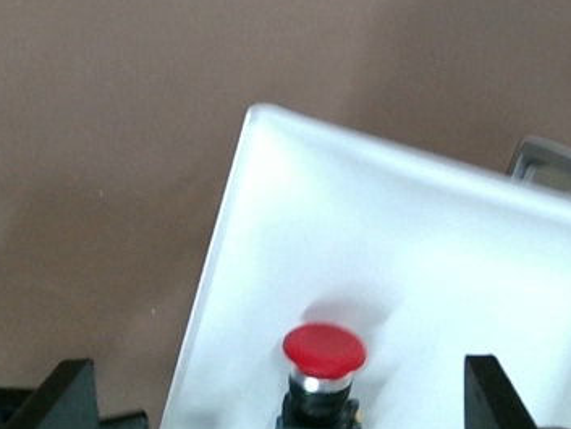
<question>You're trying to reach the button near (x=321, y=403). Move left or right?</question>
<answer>right</answer>
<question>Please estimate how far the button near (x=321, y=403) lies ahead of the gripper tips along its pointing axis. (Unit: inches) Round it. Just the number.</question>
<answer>4</answer>
